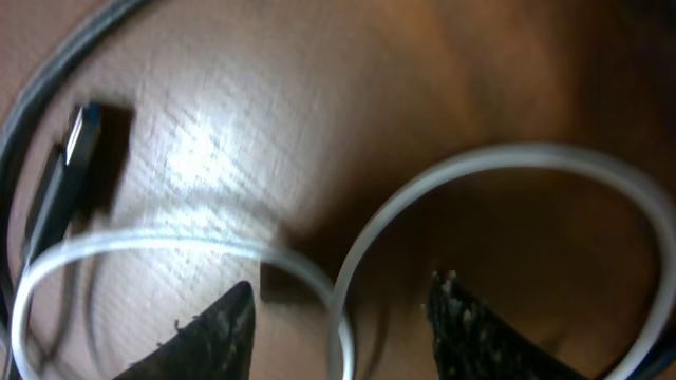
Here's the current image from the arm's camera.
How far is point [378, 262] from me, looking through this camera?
9.7 cm
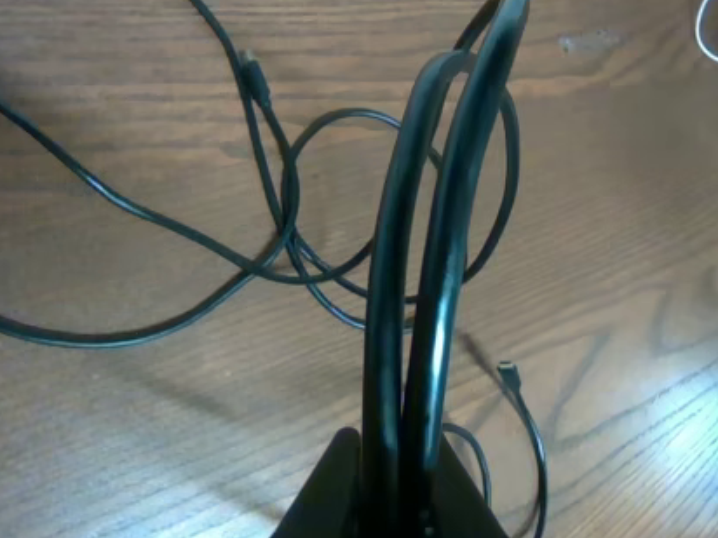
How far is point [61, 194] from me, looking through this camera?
27.4 cm
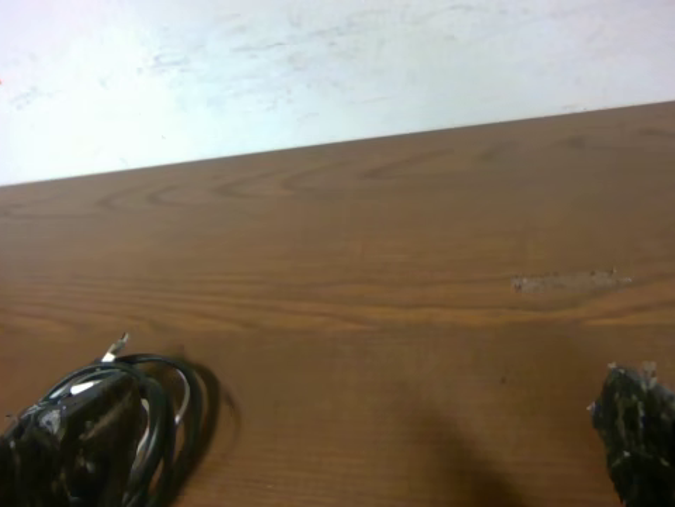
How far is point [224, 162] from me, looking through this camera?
67.4 cm
